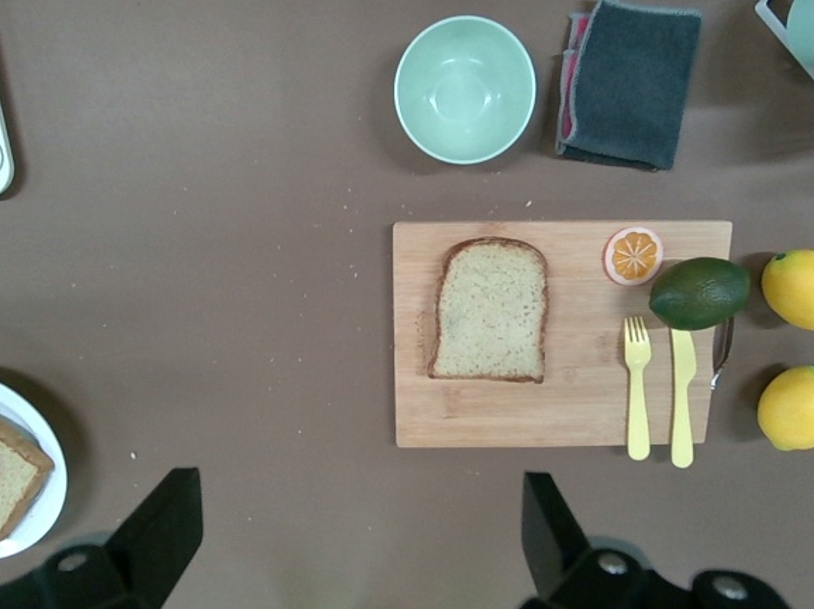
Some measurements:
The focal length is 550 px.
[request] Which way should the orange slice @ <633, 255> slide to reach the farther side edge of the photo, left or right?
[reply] Left
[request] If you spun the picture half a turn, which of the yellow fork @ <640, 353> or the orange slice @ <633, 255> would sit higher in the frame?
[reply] The yellow fork
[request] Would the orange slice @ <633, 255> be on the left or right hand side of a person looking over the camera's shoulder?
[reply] Right
